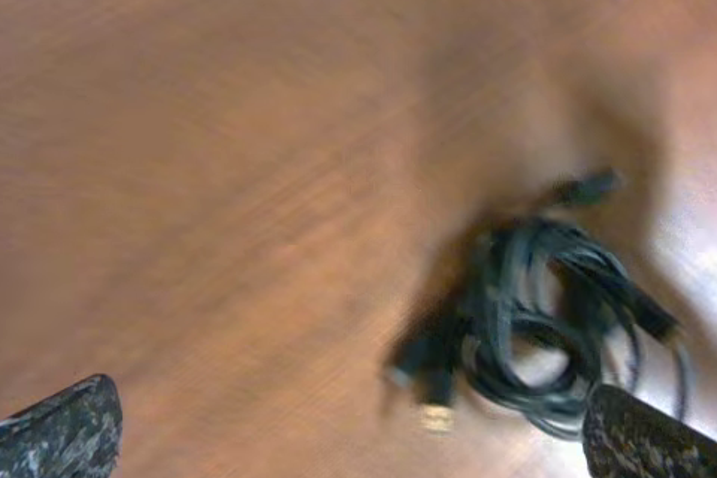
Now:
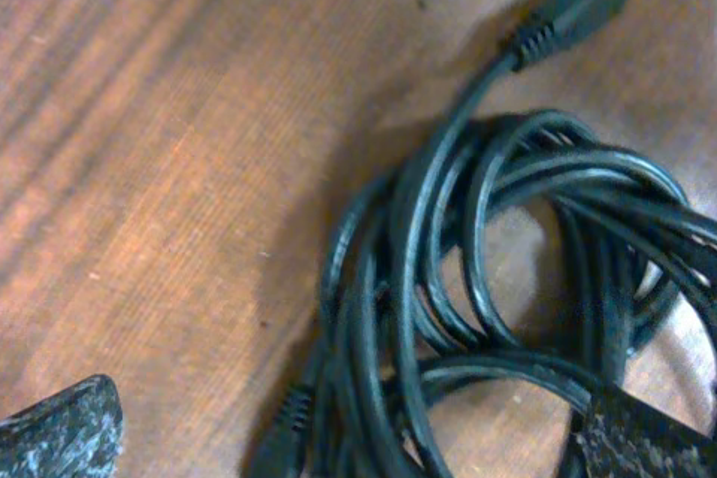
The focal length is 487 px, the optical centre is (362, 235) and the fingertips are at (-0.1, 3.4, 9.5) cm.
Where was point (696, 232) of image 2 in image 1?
[627, 288]
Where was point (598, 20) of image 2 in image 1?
[599, 199]
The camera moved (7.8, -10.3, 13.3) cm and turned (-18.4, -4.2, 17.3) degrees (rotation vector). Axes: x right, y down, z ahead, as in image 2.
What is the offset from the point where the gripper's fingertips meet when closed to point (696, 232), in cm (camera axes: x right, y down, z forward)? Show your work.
Same point in image 1: (627, 288)
Lens distortion: small
With the camera's turn undone = (627, 288) rotated by (18.4, 4.2, -17.3) degrees = (668, 35)
Disparity in y = 35 − 232 = -197 px
Pixels from centre = 35 − 235 = -200 px
Depth = (focal length × move down − pixels from centre × move ahead) ÷ disparity = (487 × (-10.3) − (-200) × 13.3) ÷ (-197) = (-5016.1 − (-2660)) ÷ (-197) = -2356.1 ÷ (-197) = 12.0 cm
Right of the camera = (x − centre x) × depth ÷ focal length = (696 − 362) × 12.0 ÷ 487 = 8.2 cm
Down from the camera = (y − centre y) × depth ÷ focal length = (232 − 235) × 12.0 ÷ 487 = -0.1 cm
Offset = (right, down, depth) − fingertips = (8.2, -0.1, 12.0) − (-0.1, 3.4, 9.5) = (8.3, -3.5, 2.5) cm
Between the fingers? no
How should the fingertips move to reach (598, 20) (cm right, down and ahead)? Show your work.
Same point in image 1: (599, 199)
Lens distortion: small
With the camera's turn undone = (599, 199) rotated by (18.4, 4.2, -17.3) degrees = (623, -60)
Disparity in y = -60 − 20 = -80 px
Pixels from centre = -60 − 235 = -295 px
Depth = (focal length × move down − pixels from centre × move ahead) ÷ disparity = (487 × (-10.3) − (-295) × 13.3) ÷ (-80) = (-5016.1 − (-3923.5)) ÷ (-80) = -1092.6 ÷ (-80) = 13.7 cm
Right of the camera ≈ 6.8 cm
Down from the camera ≈ -6.2 cm
Offset = (right, down, depth) − fingertips = (6.8, -6.2, 13.7) − (-0.1, 3.4, 9.5) = (6.9, -9.6, 4.2) cm
Between the fingers? no
